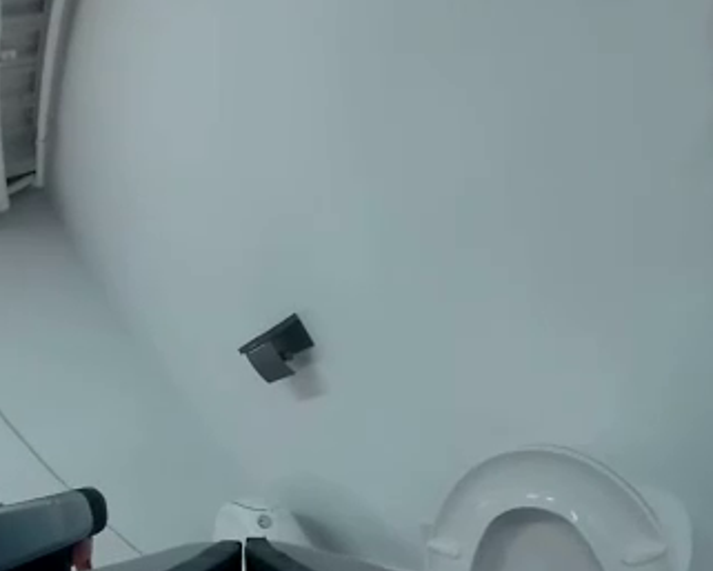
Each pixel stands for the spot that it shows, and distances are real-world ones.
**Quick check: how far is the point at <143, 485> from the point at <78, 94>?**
1.753 m

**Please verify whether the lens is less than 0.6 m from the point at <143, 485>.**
no

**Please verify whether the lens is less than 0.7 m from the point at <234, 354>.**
no

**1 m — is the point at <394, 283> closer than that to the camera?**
yes

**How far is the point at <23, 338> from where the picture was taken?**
1.049 m

